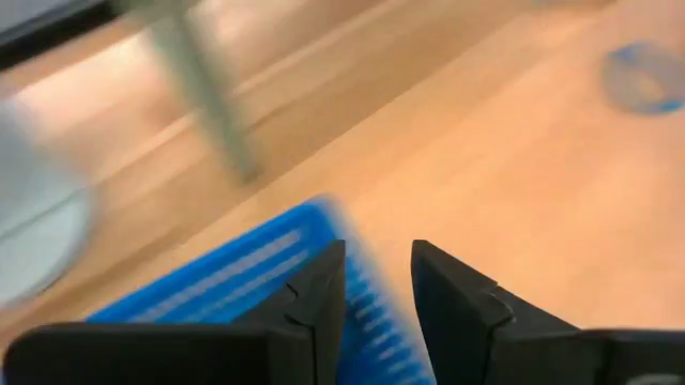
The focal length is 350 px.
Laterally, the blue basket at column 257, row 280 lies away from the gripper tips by 2.3 in to the left.
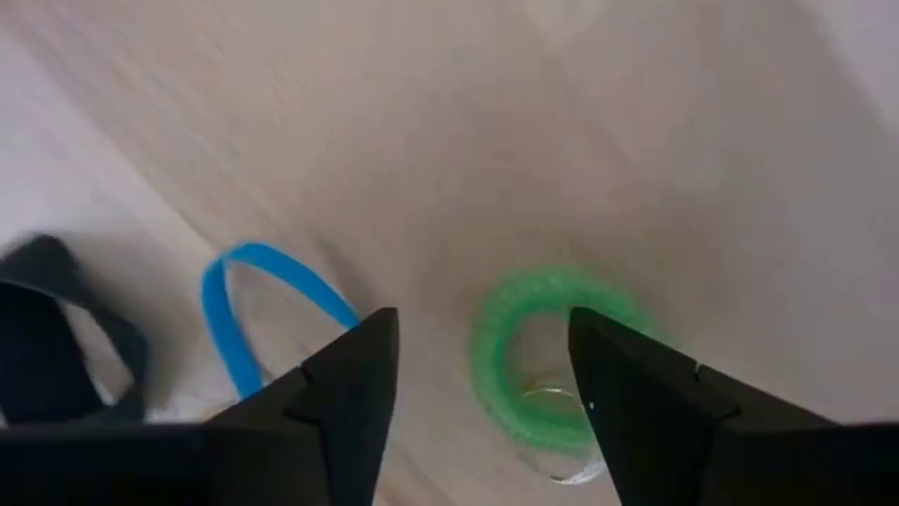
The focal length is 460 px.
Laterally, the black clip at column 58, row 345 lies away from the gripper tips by 4.5 in to the left.
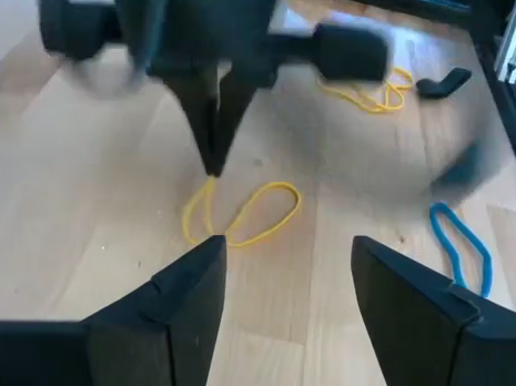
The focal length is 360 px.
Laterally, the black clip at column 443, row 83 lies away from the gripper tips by 7.1 in to the right.
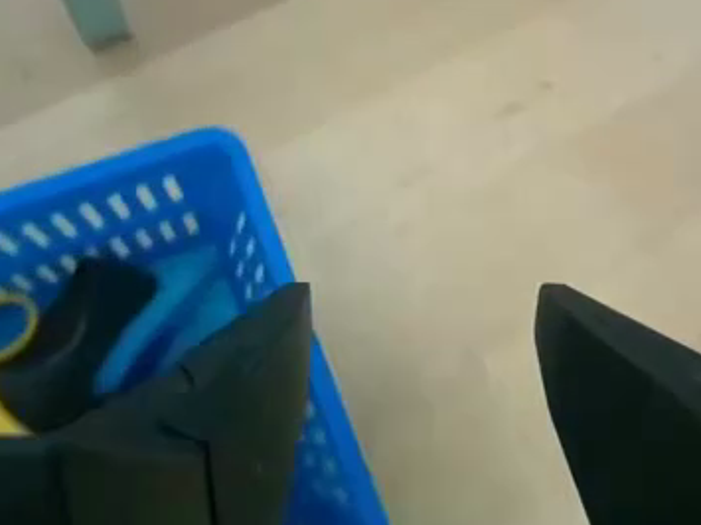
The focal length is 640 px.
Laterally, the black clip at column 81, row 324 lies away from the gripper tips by 3.2 in to the left.
